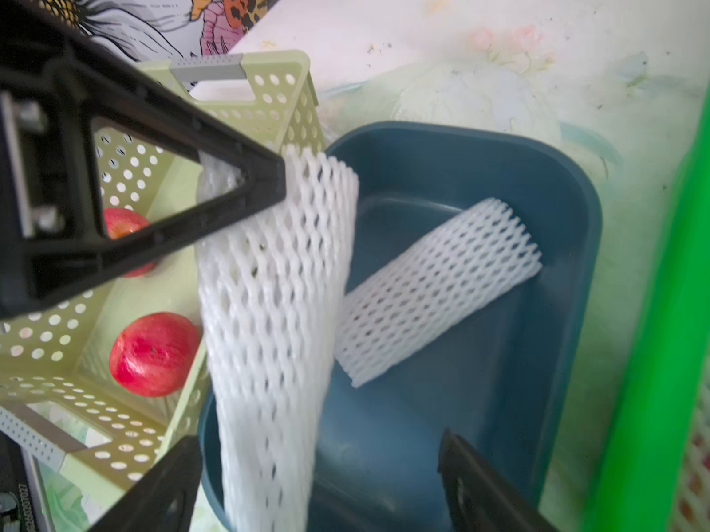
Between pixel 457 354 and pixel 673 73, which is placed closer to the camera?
pixel 457 354

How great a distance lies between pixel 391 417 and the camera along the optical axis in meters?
0.202

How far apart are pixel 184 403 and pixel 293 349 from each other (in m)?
0.087

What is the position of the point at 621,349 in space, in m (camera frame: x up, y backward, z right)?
(-0.047, -0.197, 0.158)

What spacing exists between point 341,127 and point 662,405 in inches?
11.17

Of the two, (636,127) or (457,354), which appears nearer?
(457,354)

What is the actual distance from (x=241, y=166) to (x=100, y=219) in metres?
0.045

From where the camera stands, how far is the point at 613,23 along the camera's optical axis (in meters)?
0.284

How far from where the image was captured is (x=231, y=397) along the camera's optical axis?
11.1 cm

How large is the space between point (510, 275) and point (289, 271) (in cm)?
14.9

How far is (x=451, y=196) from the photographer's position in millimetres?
240

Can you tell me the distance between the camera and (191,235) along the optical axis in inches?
3.52

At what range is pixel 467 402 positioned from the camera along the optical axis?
0.645 feet

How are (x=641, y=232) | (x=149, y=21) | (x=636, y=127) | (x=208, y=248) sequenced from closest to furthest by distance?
(x=208, y=248) → (x=641, y=232) → (x=636, y=127) → (x=149, y=21)

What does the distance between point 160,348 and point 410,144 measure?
0.226 meters

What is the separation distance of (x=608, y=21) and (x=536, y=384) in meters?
0.305

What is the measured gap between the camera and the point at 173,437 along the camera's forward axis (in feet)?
0.488

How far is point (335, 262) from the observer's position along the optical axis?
13.2cm

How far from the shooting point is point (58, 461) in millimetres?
151

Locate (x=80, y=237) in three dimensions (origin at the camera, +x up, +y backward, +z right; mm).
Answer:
(7, -69, -70)

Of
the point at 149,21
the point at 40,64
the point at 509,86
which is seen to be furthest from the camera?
the point at 149,21

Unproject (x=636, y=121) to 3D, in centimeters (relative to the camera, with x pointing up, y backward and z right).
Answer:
(9.8, -24.9, 20.4)

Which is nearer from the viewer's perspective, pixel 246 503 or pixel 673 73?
pixel 246 503
